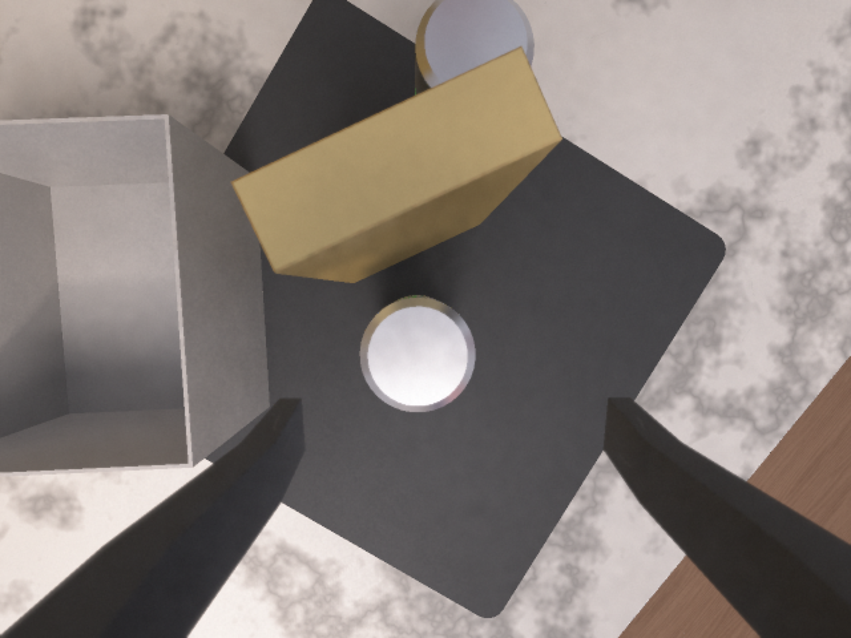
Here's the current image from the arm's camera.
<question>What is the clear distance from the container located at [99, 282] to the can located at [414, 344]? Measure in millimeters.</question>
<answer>81</answer>
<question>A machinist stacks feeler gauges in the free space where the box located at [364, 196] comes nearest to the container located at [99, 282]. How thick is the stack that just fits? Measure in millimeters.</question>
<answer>53</answer>
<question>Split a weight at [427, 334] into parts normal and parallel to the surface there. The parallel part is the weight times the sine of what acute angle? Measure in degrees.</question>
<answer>0</answer>
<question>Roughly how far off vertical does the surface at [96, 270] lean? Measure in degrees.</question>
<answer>90</answer>
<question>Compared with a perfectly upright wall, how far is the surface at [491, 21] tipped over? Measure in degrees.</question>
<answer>90</answer>
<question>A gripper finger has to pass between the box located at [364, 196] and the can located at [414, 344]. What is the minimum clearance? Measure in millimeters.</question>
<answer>24</answer>
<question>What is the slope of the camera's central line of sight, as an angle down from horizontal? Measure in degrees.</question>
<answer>87</answer>
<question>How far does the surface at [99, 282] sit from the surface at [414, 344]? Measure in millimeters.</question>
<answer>259</answer>
